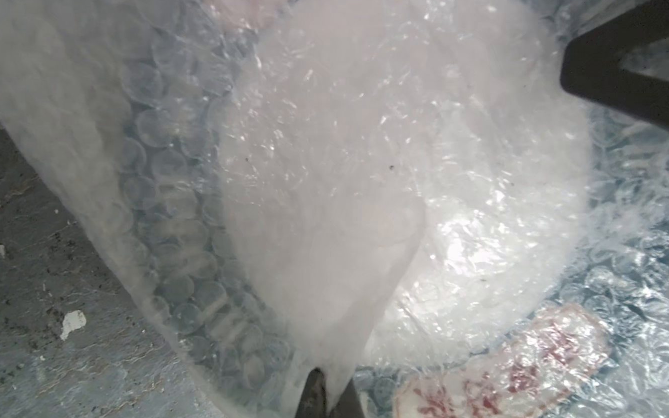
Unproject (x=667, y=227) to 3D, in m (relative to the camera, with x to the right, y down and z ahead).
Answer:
(0.112, 0.006, 0.115)

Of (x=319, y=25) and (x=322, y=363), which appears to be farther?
(x=322, y=363)

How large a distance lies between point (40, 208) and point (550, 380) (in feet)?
0.67

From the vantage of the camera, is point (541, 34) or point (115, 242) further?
point (115, 242)

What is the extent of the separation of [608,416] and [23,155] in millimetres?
241

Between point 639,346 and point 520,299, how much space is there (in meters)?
0.04

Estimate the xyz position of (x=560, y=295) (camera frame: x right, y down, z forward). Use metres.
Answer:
(0.081, 0.029, 0.122)

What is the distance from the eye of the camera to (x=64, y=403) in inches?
5.22

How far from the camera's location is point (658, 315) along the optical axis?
120 mm

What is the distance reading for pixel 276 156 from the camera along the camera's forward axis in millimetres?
122

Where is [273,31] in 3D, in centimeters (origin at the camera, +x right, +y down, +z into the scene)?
(-2.1, -5.7, 11.4)

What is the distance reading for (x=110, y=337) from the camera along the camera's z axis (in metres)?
0.13

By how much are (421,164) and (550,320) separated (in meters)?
0.07

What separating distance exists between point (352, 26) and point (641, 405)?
16.5cm

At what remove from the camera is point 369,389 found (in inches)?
5.46

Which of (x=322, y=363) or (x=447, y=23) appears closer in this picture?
(x=447, y=23)

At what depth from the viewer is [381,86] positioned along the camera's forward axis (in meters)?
0.11

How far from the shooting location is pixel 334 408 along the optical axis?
0.252ft

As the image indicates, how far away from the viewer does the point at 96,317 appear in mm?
132

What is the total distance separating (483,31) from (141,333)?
0.537 feet

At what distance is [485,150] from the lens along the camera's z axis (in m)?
0.11
